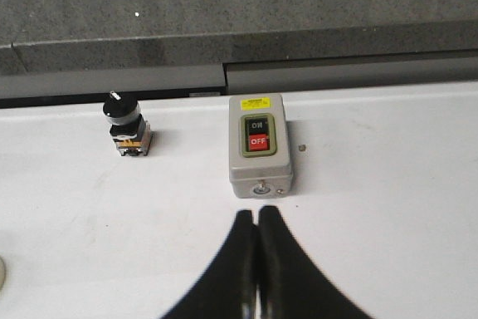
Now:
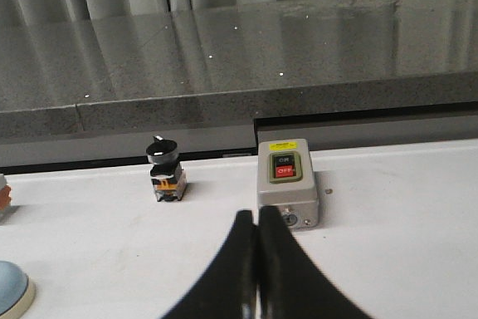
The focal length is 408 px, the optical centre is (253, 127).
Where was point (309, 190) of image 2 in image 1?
[284, 167]
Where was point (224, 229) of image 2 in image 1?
[195, 194]
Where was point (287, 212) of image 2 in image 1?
[261, 185]
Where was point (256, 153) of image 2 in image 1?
[226, 96]
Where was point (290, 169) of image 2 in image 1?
[263, 139]
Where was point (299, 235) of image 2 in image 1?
[273, 202]
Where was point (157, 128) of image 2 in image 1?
[112, 68]
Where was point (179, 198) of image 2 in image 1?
[145, 153]
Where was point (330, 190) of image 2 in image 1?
[303, 146]
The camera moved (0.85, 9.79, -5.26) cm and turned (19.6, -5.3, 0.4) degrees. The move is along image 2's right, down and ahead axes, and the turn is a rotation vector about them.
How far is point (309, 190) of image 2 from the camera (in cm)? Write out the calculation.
Match in image 1: (284, 167)
Lens distortion: small
Corrected for the turn = (284, 167) rotated by (-19.6, 5.3, -0.4) degrees = (329, 320)
Disparity in y = 320 − 190 = 130 px
Pixels from centre = 320 − 127 = 193 px
Depth = (focal length × move down − pixels from centre × move ahead) ÷ disparity = (408 × 9.79 − 193 × (-5.26)) ÷ 130 = (3994.32 − (-1015.18)) ÷ 130 = 5009.5 ÷ 130 = 38.5 cm
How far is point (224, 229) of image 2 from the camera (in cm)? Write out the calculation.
Match in image 1: (195, 194)
Lens distortion: small
Corrected for the turn = (195, 194) rotated by (-19.6, 5.3, -0.4) degrees = (230, 351)
Disparity in y = 351 − 229 = 122 px
Pixels from centre = 351 − 127 = 224 px
Depth = (focal length × move down − pixels from centre × move ahead) ÷ disparity = (408 × 9.79 − 224 × (-5.26)) ÷ 122 = (3994.32 − (-1178.24)) ÷ 122 = 5172.56 ÷ 122 = 42.4 cm
